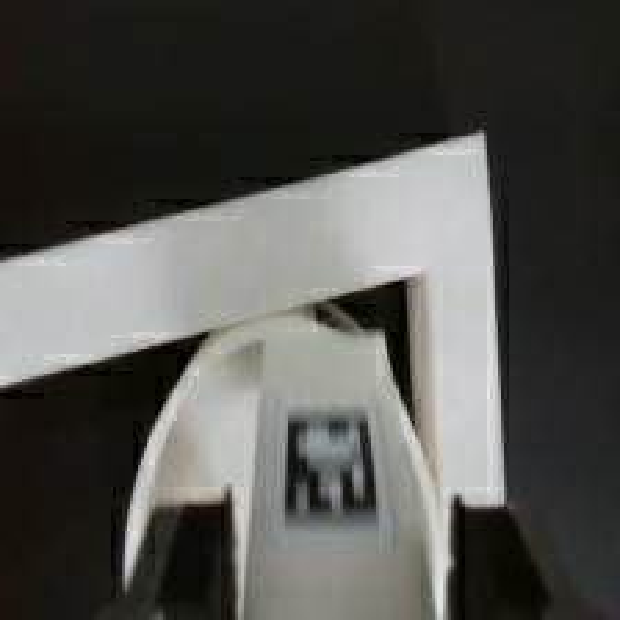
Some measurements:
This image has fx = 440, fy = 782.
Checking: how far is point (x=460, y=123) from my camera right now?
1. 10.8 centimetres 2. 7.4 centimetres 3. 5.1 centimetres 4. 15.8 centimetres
4
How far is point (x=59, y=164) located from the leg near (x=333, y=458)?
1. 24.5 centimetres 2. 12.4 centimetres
2
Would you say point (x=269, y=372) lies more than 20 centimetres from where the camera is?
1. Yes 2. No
2
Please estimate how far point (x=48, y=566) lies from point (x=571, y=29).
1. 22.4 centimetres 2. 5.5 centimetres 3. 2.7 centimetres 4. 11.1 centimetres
1
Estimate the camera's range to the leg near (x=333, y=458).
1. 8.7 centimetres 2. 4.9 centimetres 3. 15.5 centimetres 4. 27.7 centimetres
1
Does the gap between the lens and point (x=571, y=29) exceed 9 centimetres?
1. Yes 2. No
1
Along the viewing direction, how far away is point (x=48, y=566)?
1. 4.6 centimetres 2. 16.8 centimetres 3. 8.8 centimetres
2
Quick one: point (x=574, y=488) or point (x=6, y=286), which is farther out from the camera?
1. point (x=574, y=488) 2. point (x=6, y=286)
1
